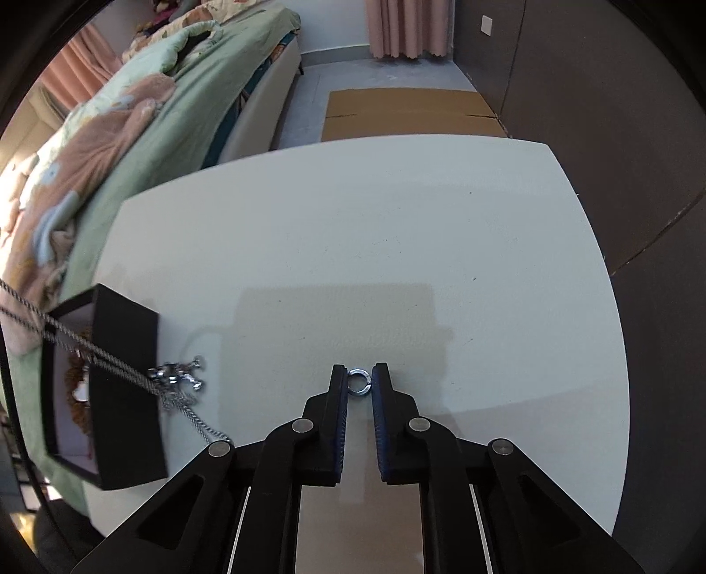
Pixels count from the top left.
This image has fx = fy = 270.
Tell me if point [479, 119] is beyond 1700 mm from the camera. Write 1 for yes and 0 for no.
0
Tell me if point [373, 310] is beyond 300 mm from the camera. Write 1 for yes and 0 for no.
0
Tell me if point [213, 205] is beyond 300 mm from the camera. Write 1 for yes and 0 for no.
0
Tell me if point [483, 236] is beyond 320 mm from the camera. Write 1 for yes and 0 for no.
0
